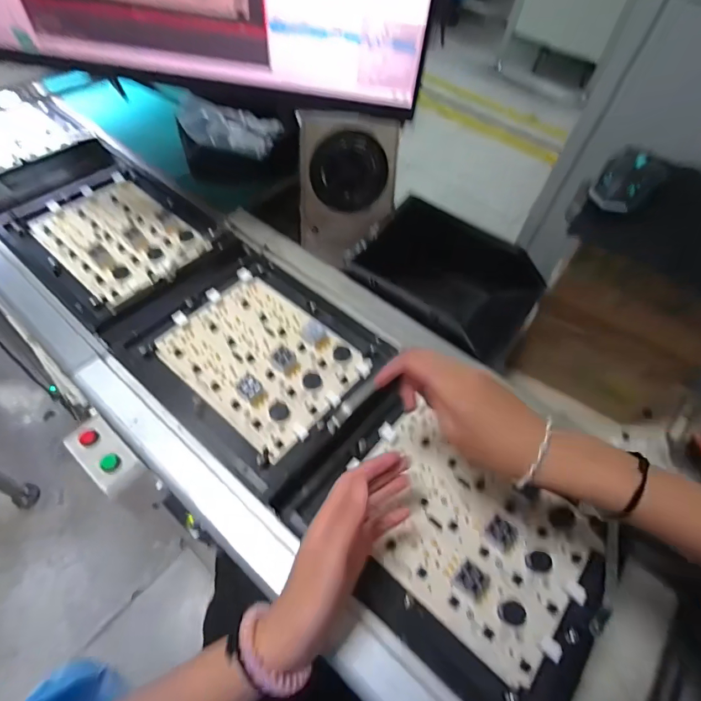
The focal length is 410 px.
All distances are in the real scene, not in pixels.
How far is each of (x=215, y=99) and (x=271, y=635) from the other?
0.689 m

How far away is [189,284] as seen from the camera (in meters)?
0.563

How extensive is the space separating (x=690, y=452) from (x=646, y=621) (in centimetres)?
22.3

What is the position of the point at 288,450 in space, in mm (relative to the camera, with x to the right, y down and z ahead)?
(-66, 105, 437)

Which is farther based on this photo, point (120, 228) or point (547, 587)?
point (120, 228)

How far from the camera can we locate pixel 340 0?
0.351m

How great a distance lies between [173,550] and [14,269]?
2.525 feet

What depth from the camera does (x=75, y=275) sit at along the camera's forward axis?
0.548 meters

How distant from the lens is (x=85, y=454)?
0.410 m

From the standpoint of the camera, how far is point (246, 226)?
24.21 inches

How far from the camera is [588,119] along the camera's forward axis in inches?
25.23

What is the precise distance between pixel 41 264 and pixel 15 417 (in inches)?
37.09

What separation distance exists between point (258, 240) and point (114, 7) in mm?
288

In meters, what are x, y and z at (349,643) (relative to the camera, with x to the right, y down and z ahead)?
(-0.001, 0.238, 0.341)

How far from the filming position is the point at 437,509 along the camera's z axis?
41.4cm

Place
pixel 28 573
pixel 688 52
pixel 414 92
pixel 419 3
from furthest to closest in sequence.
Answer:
pixel 28 573 → pixel 688 52 → pixel 414 92 → pixel 419 3

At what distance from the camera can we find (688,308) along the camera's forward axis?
0.443 metres

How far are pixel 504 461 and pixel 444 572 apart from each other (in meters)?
0.152

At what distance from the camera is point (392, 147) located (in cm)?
58.1

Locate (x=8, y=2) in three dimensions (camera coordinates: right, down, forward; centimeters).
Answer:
(-33.2, -33.8, 39.3)

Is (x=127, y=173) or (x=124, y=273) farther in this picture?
(x=127, y=173)

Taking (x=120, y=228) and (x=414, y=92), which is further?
(x=120, y=228)

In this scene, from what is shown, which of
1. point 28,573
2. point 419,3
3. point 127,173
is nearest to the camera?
point 419,3
